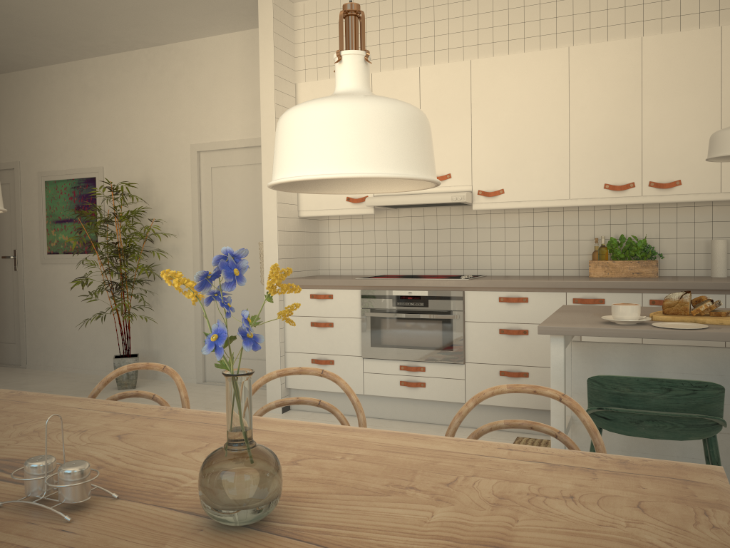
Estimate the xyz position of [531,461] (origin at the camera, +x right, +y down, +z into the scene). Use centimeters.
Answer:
(30, 34, 112)

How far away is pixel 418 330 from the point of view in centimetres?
400

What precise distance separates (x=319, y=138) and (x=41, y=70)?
6300mm

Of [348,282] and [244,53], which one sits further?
[244,53]

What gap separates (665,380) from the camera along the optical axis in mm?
1806

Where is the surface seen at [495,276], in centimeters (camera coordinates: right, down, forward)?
(88, 5, 424)

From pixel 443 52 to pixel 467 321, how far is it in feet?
5.74

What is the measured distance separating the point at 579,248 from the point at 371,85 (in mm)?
1771

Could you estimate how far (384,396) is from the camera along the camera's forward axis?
13.7ft

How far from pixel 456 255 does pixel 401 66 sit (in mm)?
1342

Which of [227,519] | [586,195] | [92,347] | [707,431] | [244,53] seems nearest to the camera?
[227,519]

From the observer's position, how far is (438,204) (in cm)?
423

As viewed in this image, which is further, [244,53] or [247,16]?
[244,53]

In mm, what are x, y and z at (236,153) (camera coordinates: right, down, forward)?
(-1058, -950, 5200)

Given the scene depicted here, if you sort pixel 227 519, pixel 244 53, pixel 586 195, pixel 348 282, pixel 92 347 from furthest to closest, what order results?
pixel 92 347 > pixel 244 53 > pixel 348 282 > pixel 586 195 > pixel 227 519

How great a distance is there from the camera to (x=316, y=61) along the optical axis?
176 inches

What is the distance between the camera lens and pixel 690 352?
2.33 meters

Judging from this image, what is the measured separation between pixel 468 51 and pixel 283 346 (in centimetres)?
231

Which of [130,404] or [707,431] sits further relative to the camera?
[707,431]

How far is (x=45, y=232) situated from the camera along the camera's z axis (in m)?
6.04

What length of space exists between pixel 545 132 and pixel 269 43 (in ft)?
6.34

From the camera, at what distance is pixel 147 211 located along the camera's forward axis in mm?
5559

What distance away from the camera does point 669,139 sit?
360 centimetres
